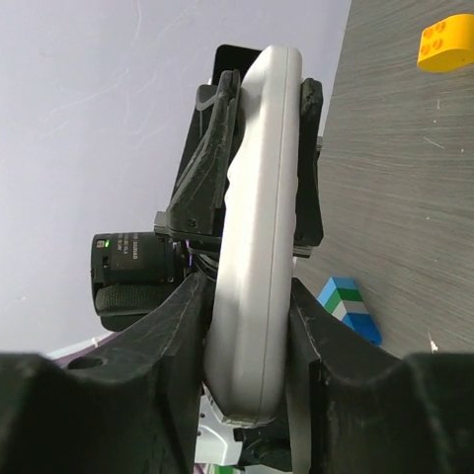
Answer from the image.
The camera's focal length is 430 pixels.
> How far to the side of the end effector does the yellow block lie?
Right by 7.1 inches.
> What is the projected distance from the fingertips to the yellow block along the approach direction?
Roughly 11.9 inches.
